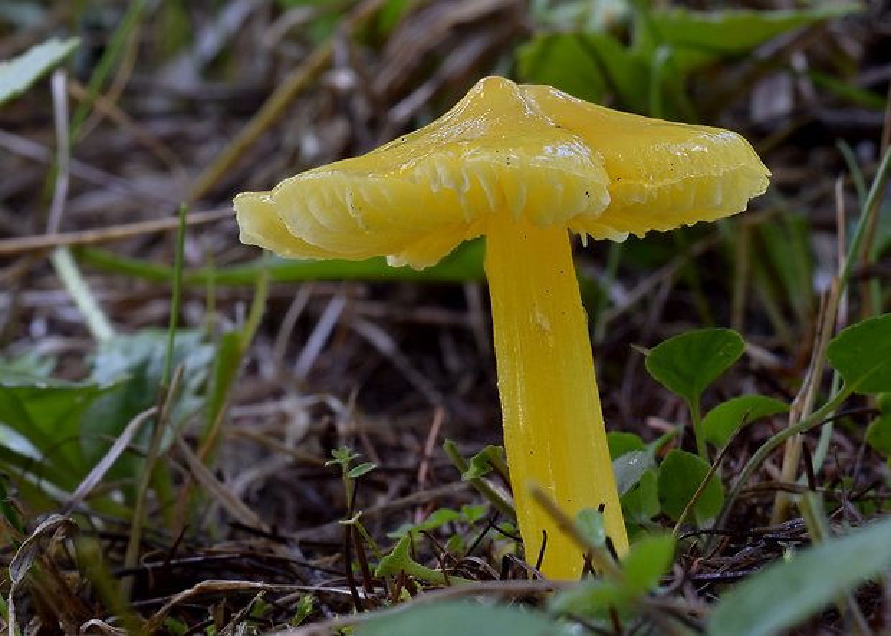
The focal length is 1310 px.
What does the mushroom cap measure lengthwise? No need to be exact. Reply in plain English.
Best guess, 57 mm.
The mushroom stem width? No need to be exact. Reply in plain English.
Somewhere near 11 mm.
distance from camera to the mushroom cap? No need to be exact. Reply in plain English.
138 mm from the camera.
